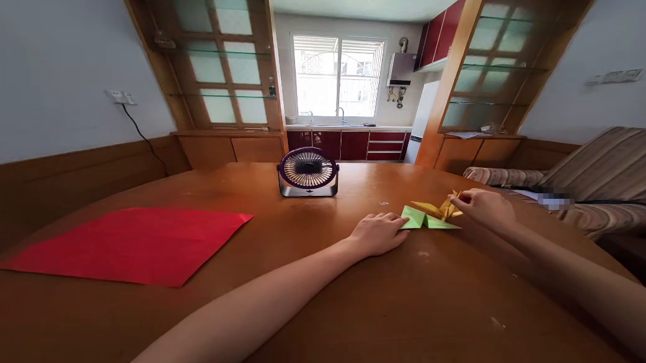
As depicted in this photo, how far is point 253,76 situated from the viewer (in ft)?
5.79

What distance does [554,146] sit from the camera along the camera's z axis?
1459mm

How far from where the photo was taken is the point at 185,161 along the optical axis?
1899mm

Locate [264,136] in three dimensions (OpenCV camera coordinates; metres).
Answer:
(-0.519, -0.534, 1.856)

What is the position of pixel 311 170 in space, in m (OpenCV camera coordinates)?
(-0.029, -0.041, 0.548)

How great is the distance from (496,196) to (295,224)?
0.38 m

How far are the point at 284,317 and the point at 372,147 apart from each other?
3.53 meters

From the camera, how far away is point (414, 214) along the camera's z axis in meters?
0.43

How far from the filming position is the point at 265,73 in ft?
5.69

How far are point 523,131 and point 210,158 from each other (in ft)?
9.90

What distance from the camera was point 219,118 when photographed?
6.570ft

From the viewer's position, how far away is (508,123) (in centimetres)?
199.7

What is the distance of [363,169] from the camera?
3.91m

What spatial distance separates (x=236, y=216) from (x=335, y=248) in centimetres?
25.9

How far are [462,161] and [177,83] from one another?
266.8 centimetres

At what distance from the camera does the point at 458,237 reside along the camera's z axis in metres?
0.36

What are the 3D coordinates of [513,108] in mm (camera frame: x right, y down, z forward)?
(1909, -976, 1914)
